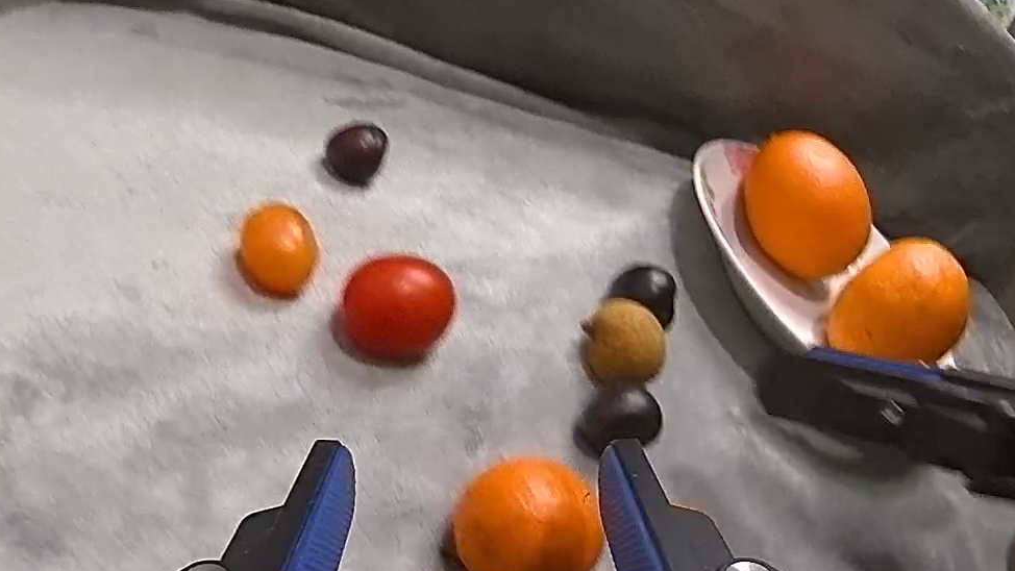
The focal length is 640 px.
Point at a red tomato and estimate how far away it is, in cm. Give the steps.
Location: (399, 300)
Edge pixels: (341, 307), (454, 307)
Size in the image = 454 - 341 = 113 px
Actual size ~ 3.2 cm
Depth = focal length * actual size / size in the image = 640 * 3.2 / 113 = 18.1 cm
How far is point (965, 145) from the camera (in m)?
0.37
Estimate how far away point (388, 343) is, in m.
0.18
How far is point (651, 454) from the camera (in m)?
0.20
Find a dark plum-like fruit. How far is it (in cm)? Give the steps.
Location: (353, 154)
Edge pixels: (340, 180), (369, 123)
Size in the image = sqrt((369 - 340)**2 + (180 - 123)**2) = 64 px
Actual size ~ 2.4 cm
Depth = focal length * actual size / size in the image = 640 * 2.4 / 64 = 24.0 cm
